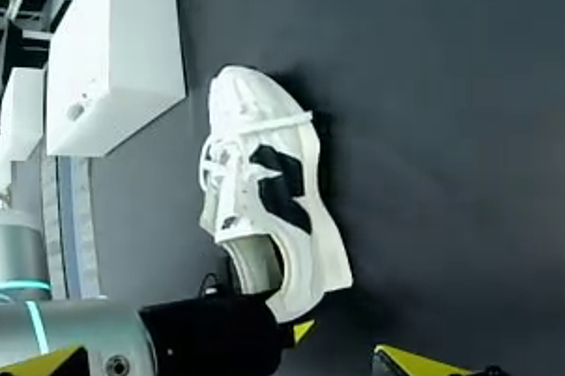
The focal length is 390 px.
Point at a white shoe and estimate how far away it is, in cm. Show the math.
Location: (260, 159)
Edge pixels: (204, 207), (316, 179)
Span in pixels = √((316 - 204)² + (207 - 179)²) = 115 px
Actual span ≈ 12.4 cm
Depth = focal length × actual span / span in pixels = 390 × 12.4 / 115 = 42.1 cm
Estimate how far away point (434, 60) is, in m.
0.319
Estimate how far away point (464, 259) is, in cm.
30.9
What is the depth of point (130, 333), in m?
0.252
